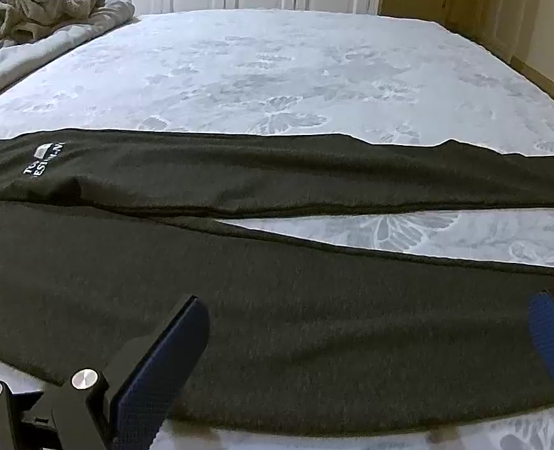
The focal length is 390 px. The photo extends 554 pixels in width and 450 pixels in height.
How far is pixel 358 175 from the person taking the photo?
0.385 meters

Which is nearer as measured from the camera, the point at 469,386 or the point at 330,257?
the point at 469,386

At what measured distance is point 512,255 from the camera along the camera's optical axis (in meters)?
0.292

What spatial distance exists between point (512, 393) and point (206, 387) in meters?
0.180

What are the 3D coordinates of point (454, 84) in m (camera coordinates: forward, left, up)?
(0.660, -0.335, 0.268)

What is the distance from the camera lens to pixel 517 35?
2.289m

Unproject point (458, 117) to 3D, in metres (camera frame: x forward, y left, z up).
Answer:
(0.530, -0.271, 0.162)

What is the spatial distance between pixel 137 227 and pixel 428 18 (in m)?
4.111

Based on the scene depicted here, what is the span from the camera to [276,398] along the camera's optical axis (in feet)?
0.678

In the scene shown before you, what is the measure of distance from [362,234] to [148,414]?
10.70 inches

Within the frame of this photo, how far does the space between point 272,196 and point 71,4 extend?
1228 mm

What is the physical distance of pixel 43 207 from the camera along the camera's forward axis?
35.5cm

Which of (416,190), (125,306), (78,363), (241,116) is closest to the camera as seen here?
(78,363)

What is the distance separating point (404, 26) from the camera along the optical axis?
3.836ft

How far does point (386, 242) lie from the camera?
0.320 meters

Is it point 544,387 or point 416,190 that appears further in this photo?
point 416,190

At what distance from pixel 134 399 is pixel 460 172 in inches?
14.99

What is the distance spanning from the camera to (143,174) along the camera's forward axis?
39.7 cm

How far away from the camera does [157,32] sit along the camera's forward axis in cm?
111.1

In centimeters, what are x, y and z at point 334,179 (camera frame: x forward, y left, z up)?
(38.2, -5.7, 4.5)

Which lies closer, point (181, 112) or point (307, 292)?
point (307, 292)

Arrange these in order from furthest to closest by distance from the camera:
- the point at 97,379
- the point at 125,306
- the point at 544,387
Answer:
the point at 125,306
the point at 544,387
the point at 97,379

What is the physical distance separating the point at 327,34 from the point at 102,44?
2.249 feet
